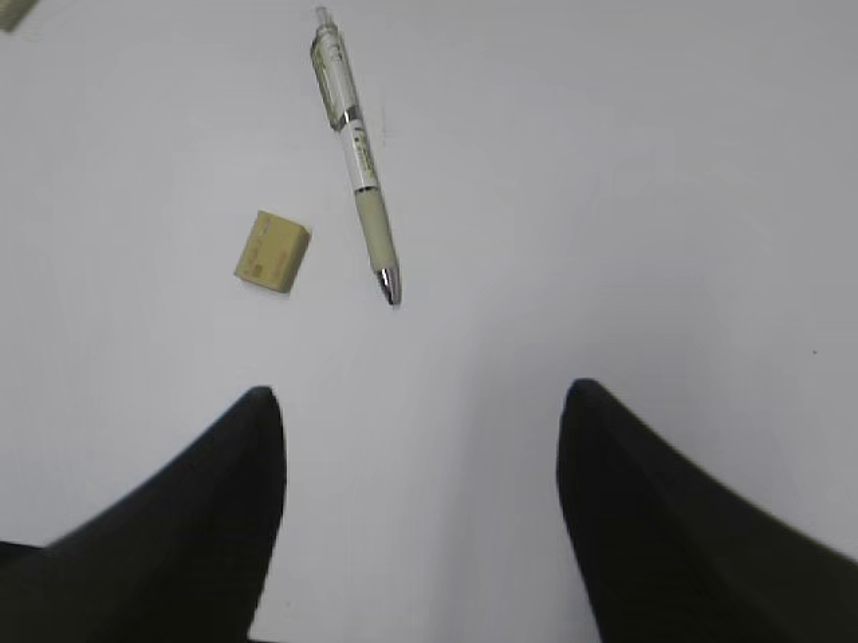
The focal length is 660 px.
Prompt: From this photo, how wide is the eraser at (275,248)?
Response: 2.4 centimetres

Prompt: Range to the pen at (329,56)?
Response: 30.8 centimetres

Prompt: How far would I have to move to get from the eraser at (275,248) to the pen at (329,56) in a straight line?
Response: 9.5 centimetres

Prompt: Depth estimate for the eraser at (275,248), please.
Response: 28.9 centimetres

